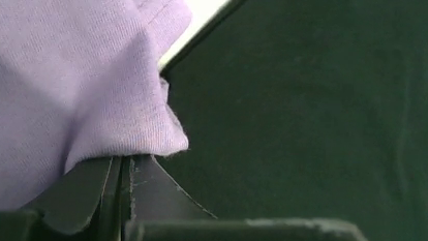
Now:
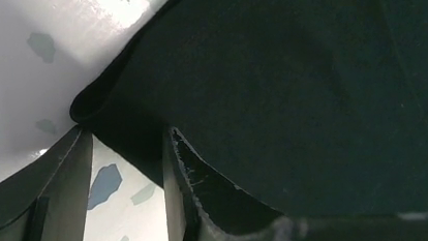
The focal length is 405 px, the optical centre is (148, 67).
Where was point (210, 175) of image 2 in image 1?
on the gripper
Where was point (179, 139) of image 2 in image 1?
on the gripper
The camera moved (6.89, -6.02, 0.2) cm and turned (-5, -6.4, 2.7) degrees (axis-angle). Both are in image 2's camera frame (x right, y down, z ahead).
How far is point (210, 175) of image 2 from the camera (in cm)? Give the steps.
Match in image 1: it moves with the camera, so can't triangulate
Estimated depth: about 9.6 cm
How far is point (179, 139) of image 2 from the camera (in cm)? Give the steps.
Match in image 1: it moves with the camera, so can't triangulate
Estimated depth: about 12.5 cm
